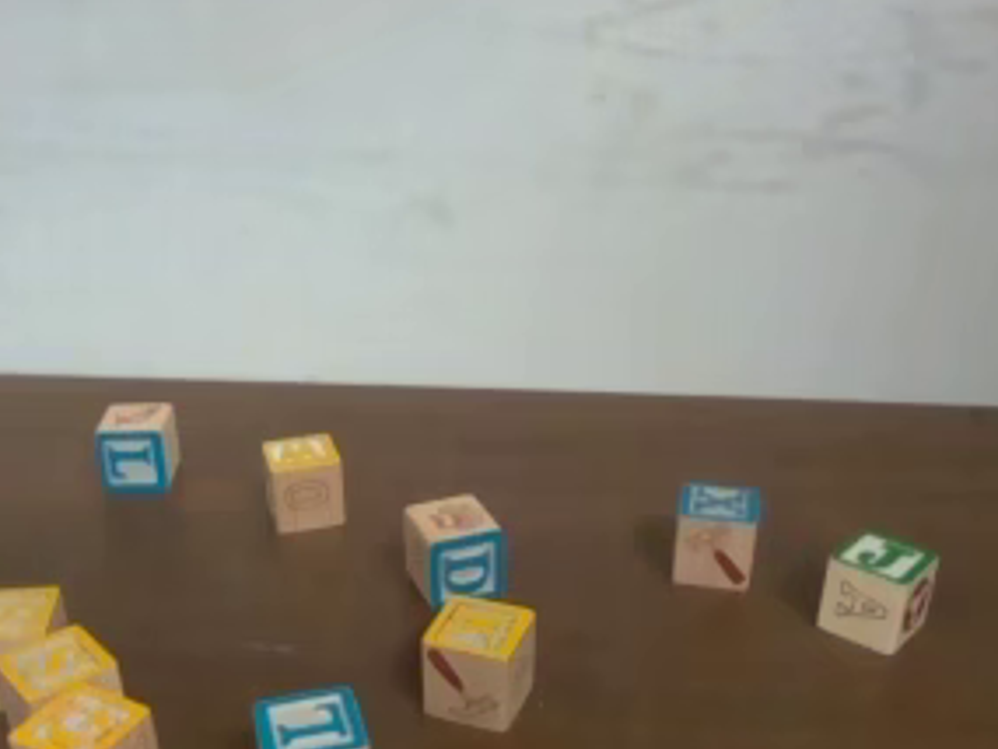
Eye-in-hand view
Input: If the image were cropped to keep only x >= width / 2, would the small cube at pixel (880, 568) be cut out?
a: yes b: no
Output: b: no
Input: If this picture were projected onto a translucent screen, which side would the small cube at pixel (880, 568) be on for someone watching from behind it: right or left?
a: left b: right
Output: a: left
